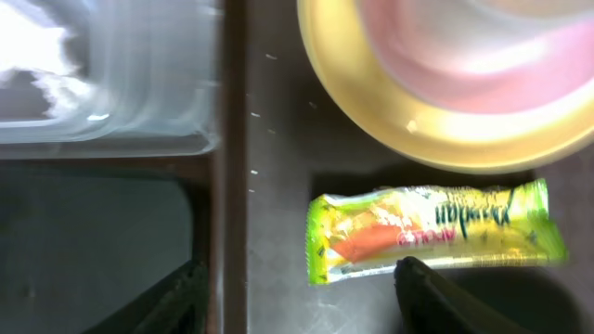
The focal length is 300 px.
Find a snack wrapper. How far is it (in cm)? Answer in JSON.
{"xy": [458, 227], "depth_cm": 17.1}
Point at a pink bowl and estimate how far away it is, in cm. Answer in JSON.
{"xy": [516, 89], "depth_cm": 16.2}
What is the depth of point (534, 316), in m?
0.174
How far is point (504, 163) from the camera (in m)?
0.158
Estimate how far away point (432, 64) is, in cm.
17.3
